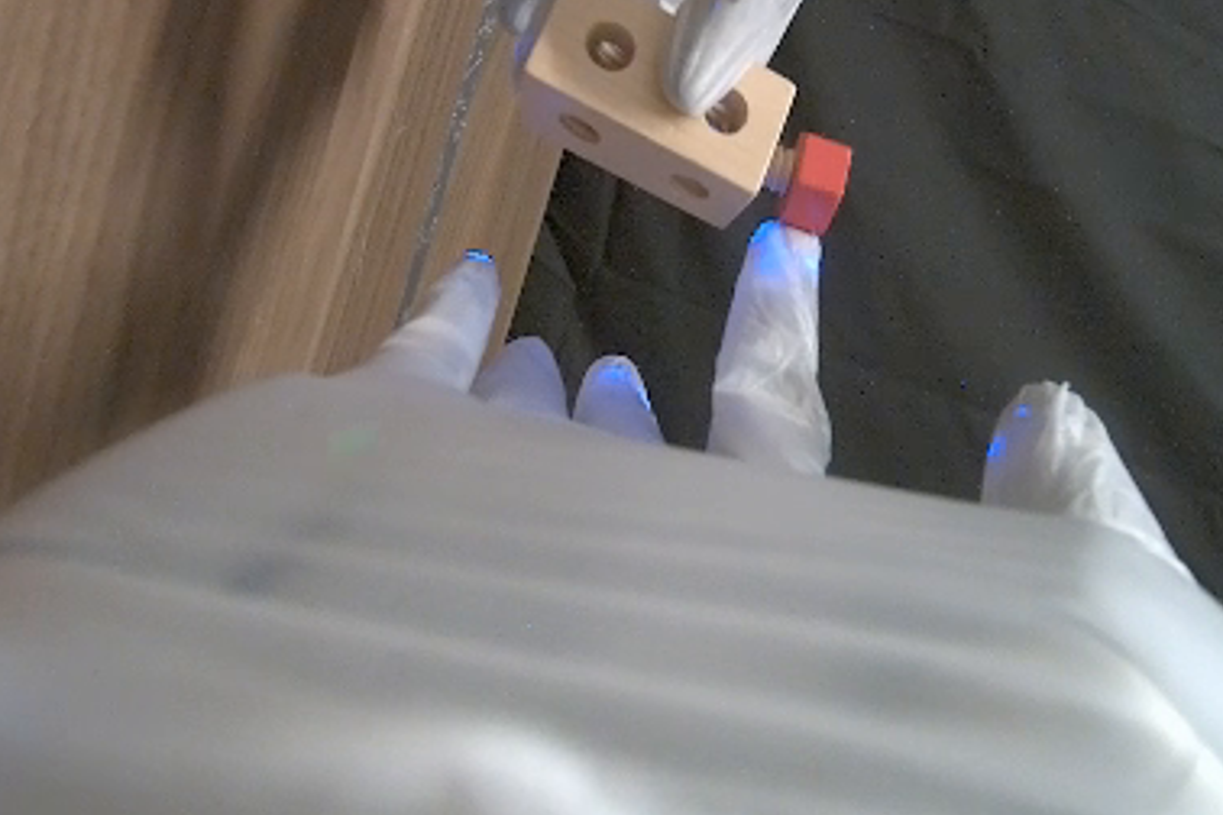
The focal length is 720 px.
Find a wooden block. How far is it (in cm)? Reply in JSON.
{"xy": [684, 156], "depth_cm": 15.6}
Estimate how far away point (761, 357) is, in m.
0.127
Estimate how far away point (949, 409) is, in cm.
68.0
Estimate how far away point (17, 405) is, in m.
0.179
